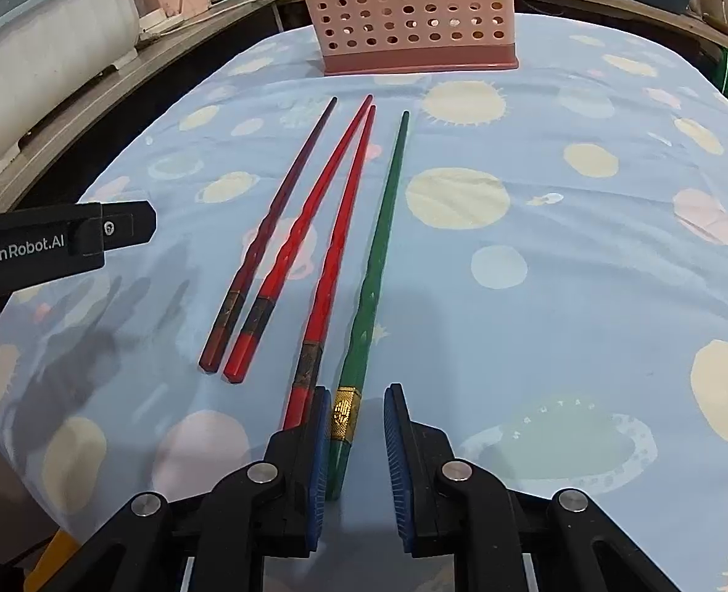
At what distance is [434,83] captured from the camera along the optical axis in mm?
273

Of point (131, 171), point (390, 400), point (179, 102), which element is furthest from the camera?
point (179, 102)

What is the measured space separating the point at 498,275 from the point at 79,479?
0.703 feet

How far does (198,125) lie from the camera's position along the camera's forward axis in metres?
0.320

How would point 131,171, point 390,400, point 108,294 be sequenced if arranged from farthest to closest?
1. point 131,171
2. point 108,294
3. point 390,400

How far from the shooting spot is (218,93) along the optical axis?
368 mm

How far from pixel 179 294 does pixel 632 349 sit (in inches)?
8.32

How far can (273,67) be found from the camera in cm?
38.6

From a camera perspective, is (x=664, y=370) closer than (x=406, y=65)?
Yes

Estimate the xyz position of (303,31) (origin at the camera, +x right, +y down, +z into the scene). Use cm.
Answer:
(-9.3, -41.7, 49.4)

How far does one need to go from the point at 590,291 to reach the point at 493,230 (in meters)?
0.054

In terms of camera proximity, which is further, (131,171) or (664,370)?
(131,171)

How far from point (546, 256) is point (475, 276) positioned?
0.115 ft

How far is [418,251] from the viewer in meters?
0.171

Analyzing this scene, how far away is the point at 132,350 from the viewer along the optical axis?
0.553 feet

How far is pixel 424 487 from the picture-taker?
0.244 feet

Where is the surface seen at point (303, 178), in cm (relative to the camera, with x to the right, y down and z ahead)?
(-3.6, -7.1, 22.2)

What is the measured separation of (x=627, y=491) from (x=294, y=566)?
0.371 ft

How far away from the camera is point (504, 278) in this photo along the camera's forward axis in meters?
0.153

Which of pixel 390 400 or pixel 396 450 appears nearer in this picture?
pixel 396 450

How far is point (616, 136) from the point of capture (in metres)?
0.199

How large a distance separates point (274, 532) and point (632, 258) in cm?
17.6

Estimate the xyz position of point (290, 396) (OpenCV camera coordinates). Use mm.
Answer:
(-27, 37, 136)
